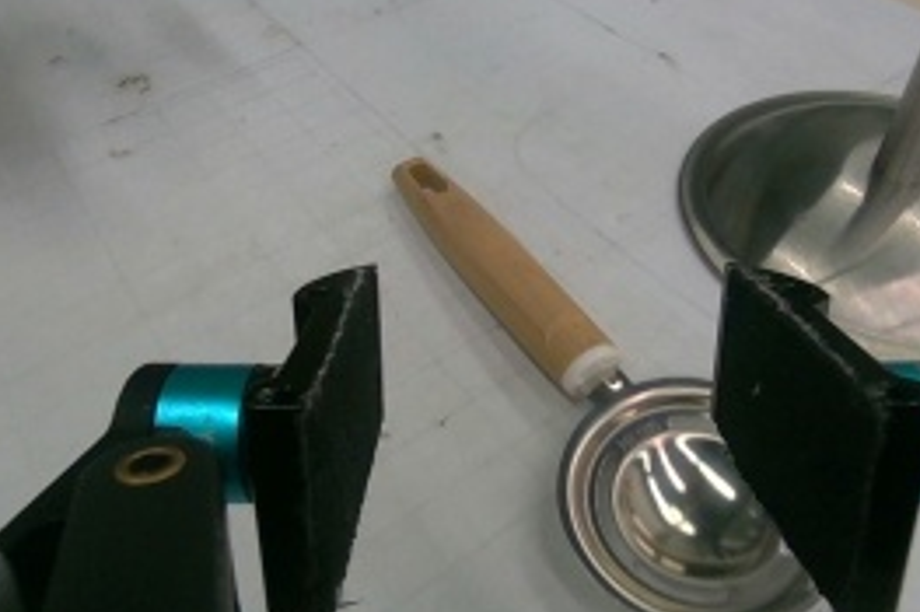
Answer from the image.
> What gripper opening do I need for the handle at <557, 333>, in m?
0.022 m
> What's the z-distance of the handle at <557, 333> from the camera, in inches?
8.9 in
